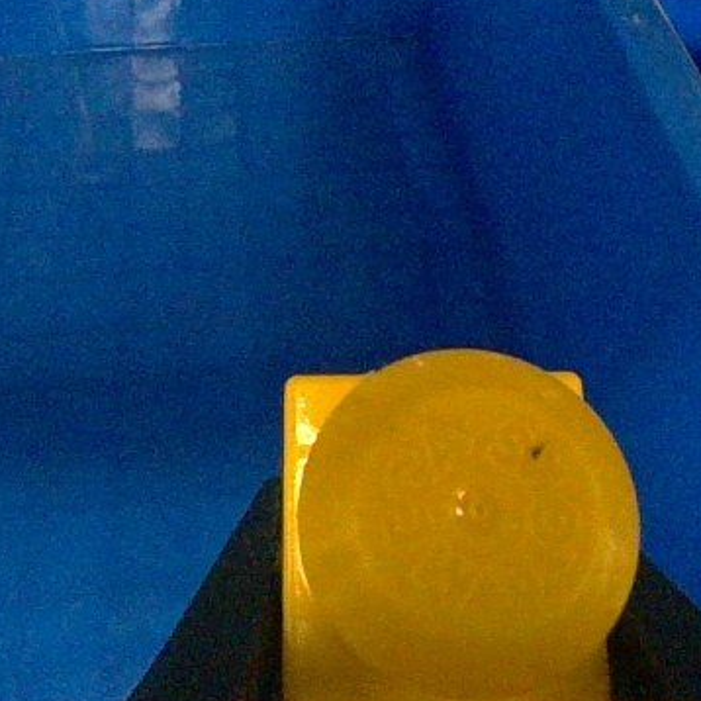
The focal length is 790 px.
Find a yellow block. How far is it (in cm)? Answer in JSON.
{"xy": [463, 539], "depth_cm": 6.3}
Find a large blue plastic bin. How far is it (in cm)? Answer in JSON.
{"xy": [310, 108], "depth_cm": 47.3}
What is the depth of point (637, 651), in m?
0.071
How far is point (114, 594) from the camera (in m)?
0.313
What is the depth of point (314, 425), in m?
0.082
